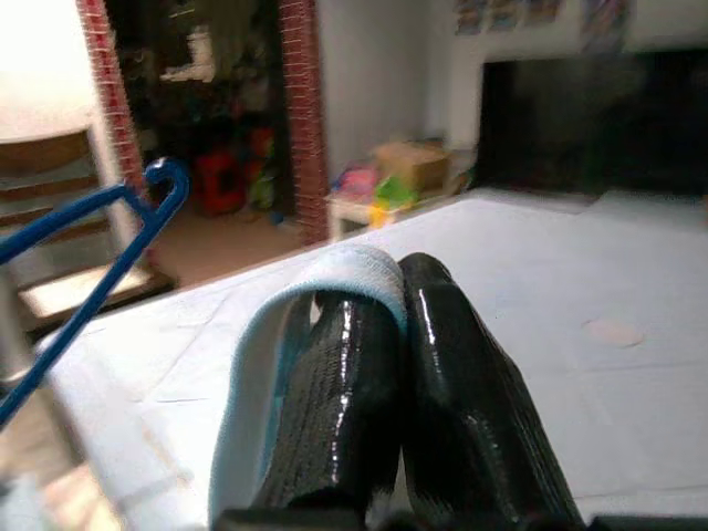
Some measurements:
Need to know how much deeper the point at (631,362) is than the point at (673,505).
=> 113 mm.
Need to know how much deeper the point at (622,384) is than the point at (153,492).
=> 62 mm.
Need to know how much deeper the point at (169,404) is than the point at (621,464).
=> 78 mm.
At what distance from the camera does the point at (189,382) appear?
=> 358 mm.
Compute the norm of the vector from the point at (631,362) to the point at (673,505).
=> 132 mm.
